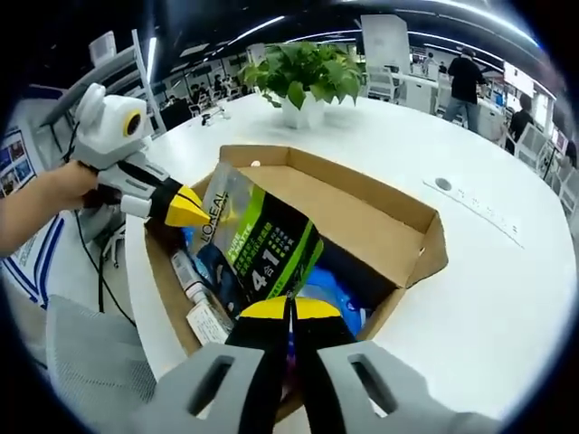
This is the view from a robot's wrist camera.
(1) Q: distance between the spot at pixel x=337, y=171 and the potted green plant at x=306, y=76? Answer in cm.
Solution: Around 32 centimeters, point to point.
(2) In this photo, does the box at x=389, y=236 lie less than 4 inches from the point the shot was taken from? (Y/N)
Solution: N
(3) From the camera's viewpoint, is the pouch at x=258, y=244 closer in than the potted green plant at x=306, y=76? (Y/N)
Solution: Y
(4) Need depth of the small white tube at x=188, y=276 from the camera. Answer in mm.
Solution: 221 millimeters.
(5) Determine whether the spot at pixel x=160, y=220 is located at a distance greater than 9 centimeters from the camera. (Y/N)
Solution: Y
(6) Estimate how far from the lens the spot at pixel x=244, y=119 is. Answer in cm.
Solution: Roughly 80 centimeters.
